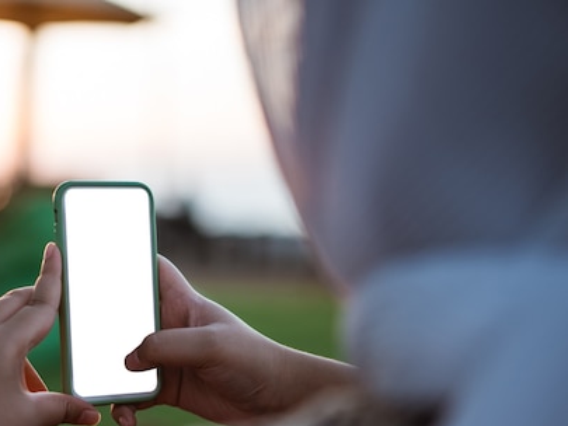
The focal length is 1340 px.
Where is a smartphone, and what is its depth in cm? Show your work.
Location: (107, 287)
Endpoints: (104, 184), (107, 402)
Size in pixels = sqrt((107 - 104)**2 + (402 - 184)**2) = 218 px
Physical size ~ 14.7 cm
Distance from the camera = focal length * physical size / size in pixels = 1340 * 14.7 / 218 = 90.4 cm
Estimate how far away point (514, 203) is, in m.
0.54
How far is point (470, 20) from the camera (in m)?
0.53
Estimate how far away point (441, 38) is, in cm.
53.2
